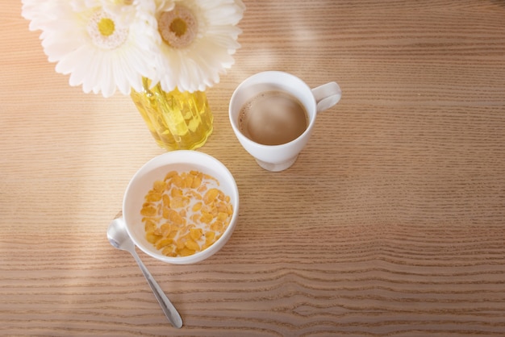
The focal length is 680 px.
**Measure the width of the white ceramic bowl at column 160, row 173 from the image. Tell me briefly.**
132 millimeters or so.

**Give me the width of the white coffee mug at column 296, row 90, please. Answer in a sentence.**
It's about 98 millimeters across.

**Q: distance between the yellow glass vase at column 174, row 116 and the metal spoon at column 128, row 246? Tell me briefly.**
roughly 156 millimeters

**Tell me the width of the yellow glass vase at column 174, row 116 in the real world. Answer in a sentence.**
I'd put it at 70 millimeters.

